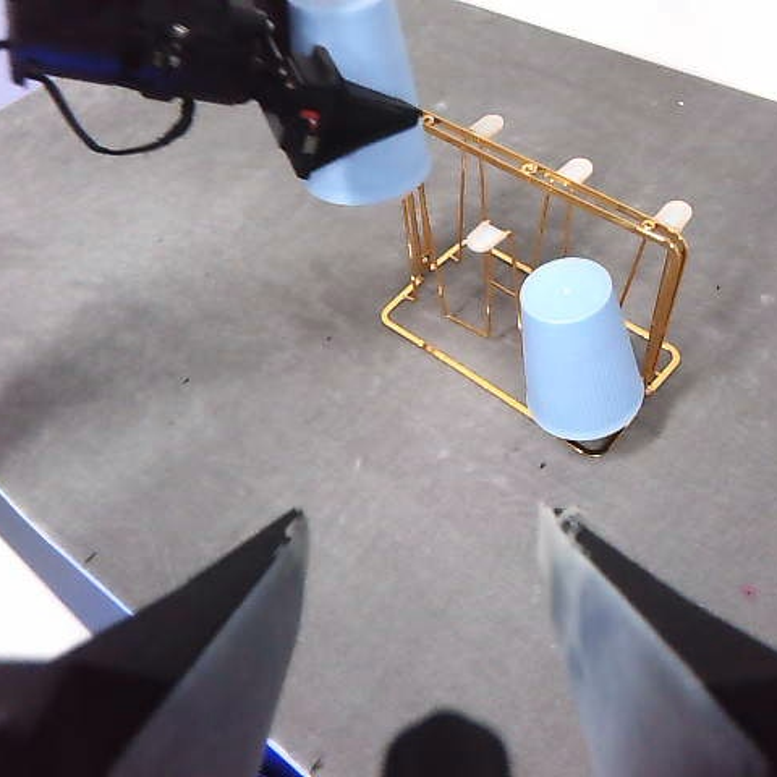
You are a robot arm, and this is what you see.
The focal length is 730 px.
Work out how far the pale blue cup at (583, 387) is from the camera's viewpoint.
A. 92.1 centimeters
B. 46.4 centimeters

B. 46.4 centimeters

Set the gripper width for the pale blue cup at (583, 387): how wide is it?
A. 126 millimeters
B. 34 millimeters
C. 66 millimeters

C. 66 millimeters

